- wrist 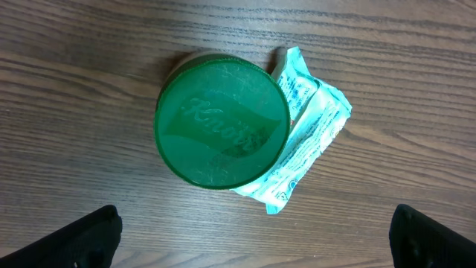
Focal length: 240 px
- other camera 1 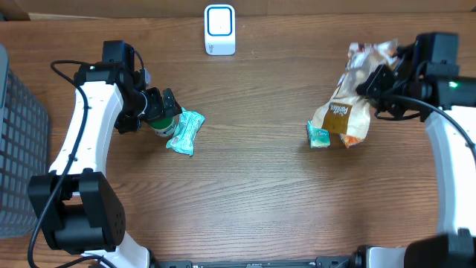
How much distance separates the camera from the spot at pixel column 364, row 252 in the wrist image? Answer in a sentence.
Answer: In camera coordinates, the spot at pixel column 364, row 252 in the wrist image has a depth of 29.8 cm.
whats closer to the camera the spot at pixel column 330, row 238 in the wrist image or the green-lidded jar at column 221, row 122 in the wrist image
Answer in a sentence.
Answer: The spot at pixel column 330, row 238 in the wrist image and the green-lidded jar at column 221, row 122 in the wrist image differ in depth, and the closer of them is the green-lidded jar at column 221, row 122 in the wrist image.
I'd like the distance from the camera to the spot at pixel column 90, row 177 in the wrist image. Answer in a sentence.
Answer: Seen from the camera, the spot at pixel column 90, row 177 in the wrist image lies at a depth of 19.6 cm.
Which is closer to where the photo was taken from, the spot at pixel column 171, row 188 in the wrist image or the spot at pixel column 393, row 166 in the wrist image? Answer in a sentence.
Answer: Depth-wise, of the spot at pixel column 171, row 188 in the wrist image and the spot at pixel column 393, row 166 in the wrist image, the nearer is the spot at pixel column 171, row 188 in the wrist image.
